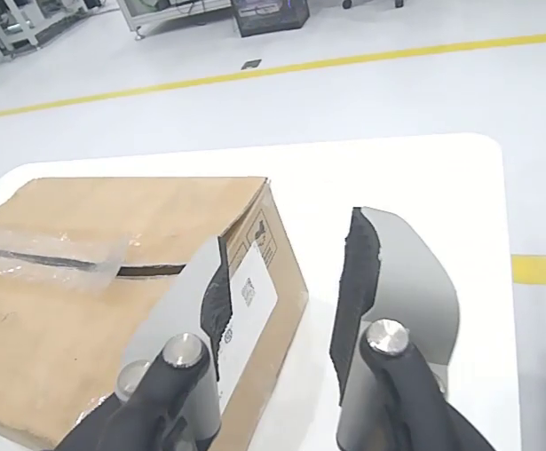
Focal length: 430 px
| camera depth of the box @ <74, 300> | 315 mm |
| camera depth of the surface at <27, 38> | 4685 mm |
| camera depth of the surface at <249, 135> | 2073 mm |
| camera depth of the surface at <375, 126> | 1840 mm |
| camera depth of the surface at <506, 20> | 2241 mm |
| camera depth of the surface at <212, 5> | 3502 mm |
